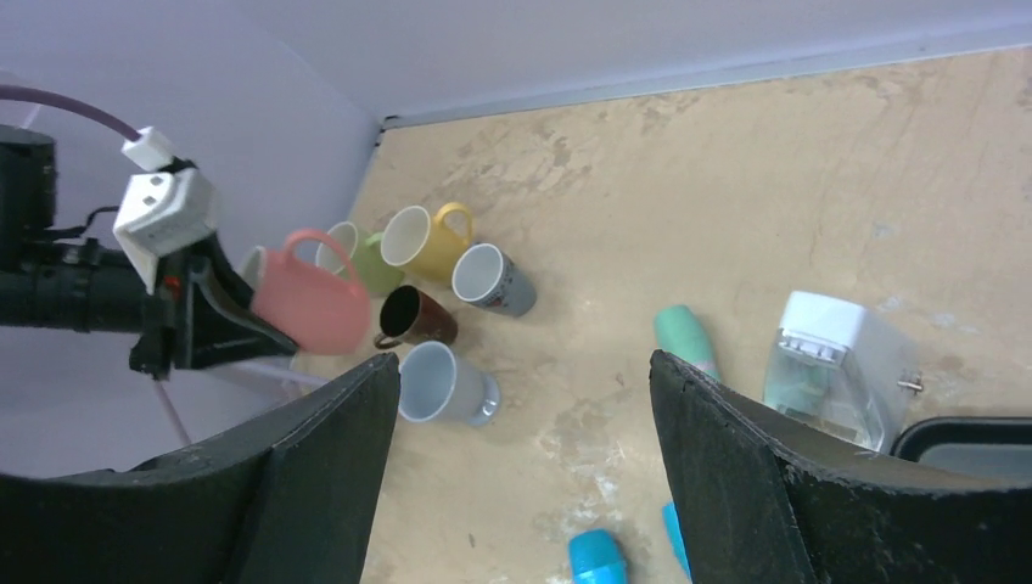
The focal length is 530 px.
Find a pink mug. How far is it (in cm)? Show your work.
Location: (309, 303)
Edges: (263, 253), (367, 330)
Size in the image = √((367 − 263)² + (330 − 253)²) = 129 px
Actual size ≈ 10.8 cm
Distance from the camera = focal length × actual size ÷ size in the image = 530 × 10.8 ÷ 129 = 44.4 cm
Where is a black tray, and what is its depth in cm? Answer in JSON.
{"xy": [980, 447], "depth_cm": 37.6}
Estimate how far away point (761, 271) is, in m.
0.505
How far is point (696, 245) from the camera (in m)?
0.550
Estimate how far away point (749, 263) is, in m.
0.515
